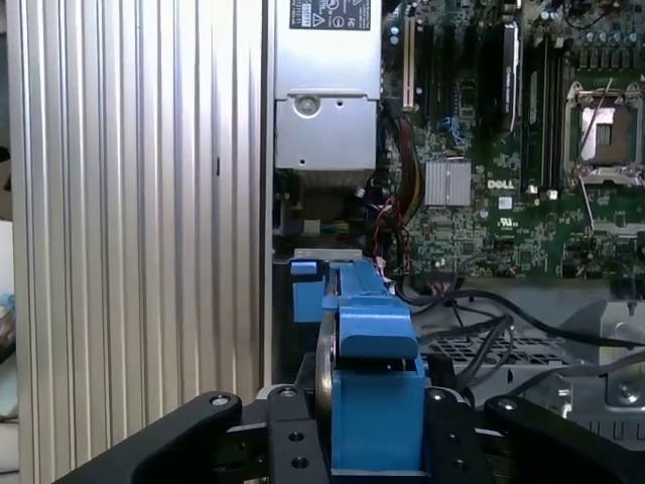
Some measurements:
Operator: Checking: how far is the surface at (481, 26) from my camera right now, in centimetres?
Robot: Roughly 37.9 centimetres.
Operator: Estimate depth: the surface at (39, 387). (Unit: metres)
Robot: Roughly 0.418 metres.
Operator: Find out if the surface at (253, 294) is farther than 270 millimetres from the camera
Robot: Yep.
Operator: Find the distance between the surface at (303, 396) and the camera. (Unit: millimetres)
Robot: Roughly 107 millimetres.
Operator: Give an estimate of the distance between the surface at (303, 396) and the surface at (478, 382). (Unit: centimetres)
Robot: Roughly 25.8 centimetres.
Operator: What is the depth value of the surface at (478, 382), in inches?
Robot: Roughly 12.5 inches.
